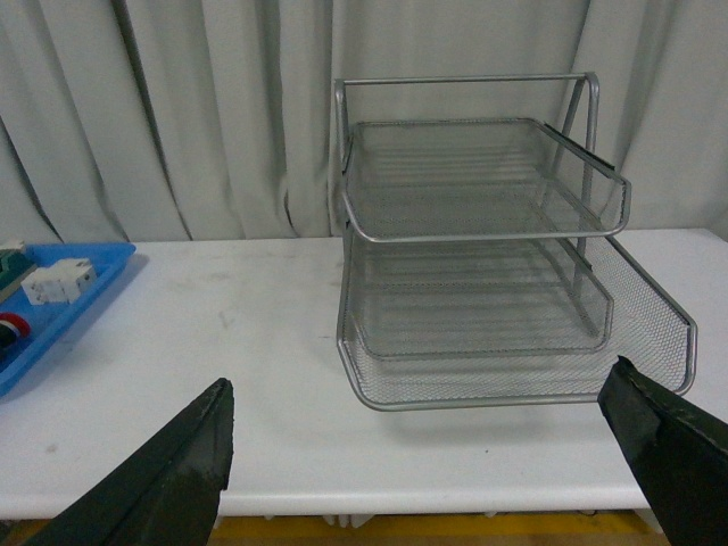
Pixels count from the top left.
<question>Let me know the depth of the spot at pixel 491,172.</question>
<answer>About 70.6 centimetres</answer>
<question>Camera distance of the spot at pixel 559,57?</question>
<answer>About 61.7 centimetres</answer>
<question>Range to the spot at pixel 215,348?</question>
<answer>About 53.4 centimetres</answer>
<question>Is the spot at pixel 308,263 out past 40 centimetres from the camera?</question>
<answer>Yes</answer>
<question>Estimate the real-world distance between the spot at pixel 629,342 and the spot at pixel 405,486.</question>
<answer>About 22.1 centimetres</answer>
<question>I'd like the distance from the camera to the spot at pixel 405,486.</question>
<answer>About 37.0 centimetres</answer>
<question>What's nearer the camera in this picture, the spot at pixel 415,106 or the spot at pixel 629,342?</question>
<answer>The spot at pixel 629,342</answer>
